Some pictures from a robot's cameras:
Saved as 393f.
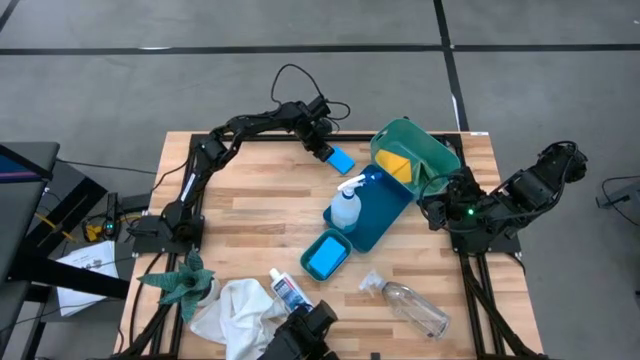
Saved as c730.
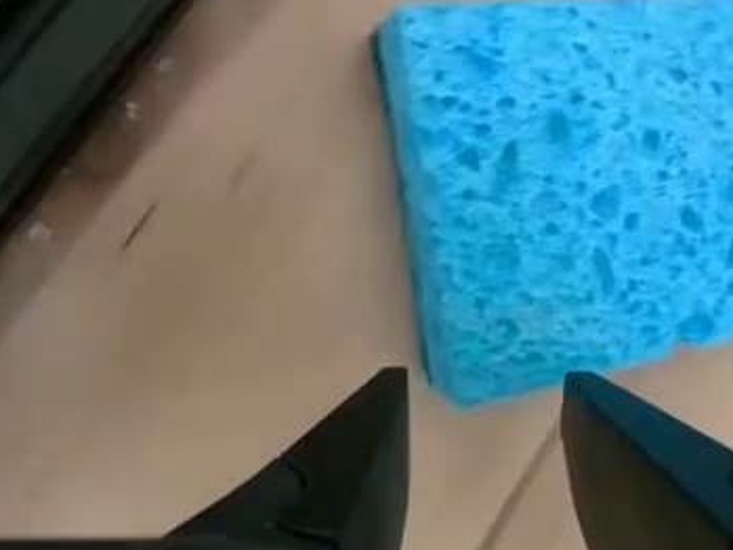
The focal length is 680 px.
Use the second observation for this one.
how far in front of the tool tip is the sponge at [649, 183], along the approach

0.013 m

